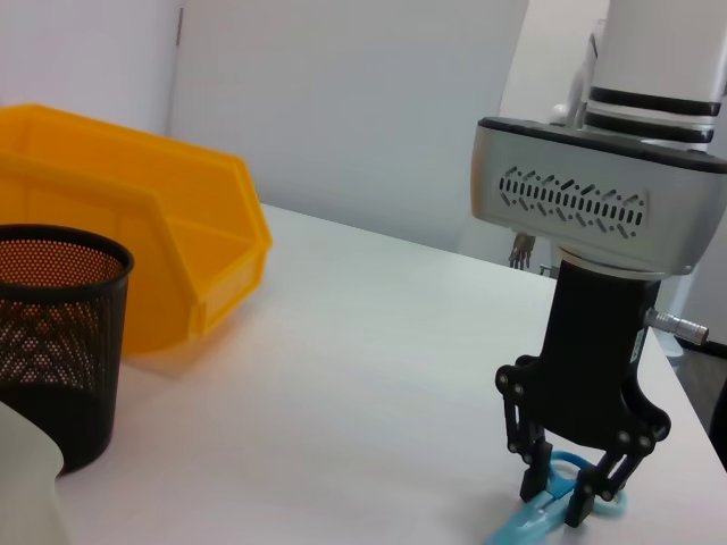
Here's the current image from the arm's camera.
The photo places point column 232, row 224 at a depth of 540 millimetres.
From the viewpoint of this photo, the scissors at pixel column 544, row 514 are 386 millimetres away.
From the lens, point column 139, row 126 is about 799 millimetres away.
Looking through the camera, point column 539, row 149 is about 292 millimetres away.
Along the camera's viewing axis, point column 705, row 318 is 2870 millimetres out.
